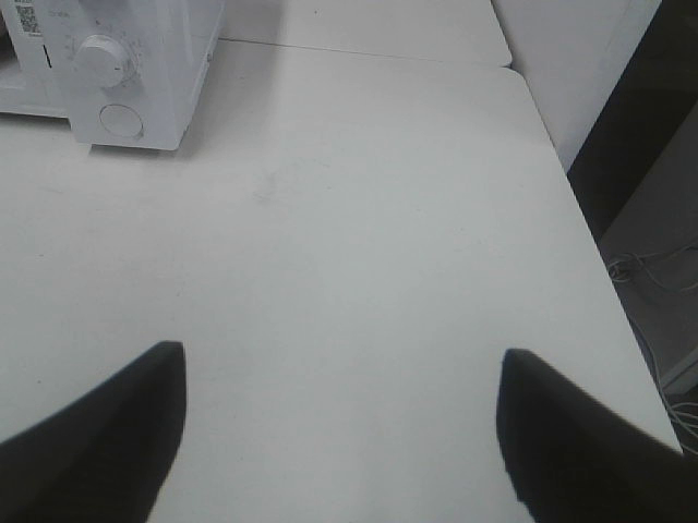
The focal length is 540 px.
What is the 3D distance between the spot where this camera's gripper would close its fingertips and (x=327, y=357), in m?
0.285

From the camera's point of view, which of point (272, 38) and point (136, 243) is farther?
point (272, 38)

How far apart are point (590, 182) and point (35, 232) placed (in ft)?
4.471

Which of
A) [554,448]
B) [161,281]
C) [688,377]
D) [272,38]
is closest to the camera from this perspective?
[554,448]

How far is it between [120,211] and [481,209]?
1.083 ft

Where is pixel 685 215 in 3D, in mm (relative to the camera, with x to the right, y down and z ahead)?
(694, -53, 1136)

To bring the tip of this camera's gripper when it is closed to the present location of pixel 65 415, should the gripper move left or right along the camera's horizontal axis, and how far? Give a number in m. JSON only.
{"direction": "left", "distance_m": 0.041}

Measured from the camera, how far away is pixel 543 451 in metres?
0.104

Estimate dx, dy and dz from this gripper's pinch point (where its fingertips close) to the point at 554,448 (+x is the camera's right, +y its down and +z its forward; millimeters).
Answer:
(37, 6, -20)

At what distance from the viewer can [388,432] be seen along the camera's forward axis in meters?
0.366

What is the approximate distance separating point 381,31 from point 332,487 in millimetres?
597

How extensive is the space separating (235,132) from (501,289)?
30.8 cm

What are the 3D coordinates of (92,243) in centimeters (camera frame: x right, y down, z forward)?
(-21.0, 0.2, 45.0)

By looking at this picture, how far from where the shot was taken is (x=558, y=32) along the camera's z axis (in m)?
0.626

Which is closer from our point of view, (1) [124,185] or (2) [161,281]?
(2) [161,281]

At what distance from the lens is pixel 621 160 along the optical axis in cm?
147.1

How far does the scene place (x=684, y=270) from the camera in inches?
44.89

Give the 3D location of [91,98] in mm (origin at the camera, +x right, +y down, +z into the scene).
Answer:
(-221, -122, 471)

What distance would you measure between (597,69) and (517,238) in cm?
19.9

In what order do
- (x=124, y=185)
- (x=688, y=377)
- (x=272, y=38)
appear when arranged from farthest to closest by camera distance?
(x=688, y=377) > (x=272, y=38) > (x=124, y=185)

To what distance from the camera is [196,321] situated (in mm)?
410

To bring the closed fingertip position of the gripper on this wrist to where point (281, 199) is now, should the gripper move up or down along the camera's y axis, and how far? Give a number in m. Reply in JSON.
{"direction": "up", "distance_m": 0.070}

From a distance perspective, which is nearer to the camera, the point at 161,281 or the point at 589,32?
the point at 161,281

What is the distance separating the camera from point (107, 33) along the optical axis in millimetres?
427

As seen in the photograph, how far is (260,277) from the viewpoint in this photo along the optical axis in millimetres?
443

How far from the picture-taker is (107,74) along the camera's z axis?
43.6 centimetres

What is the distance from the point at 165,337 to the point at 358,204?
8.29 inches
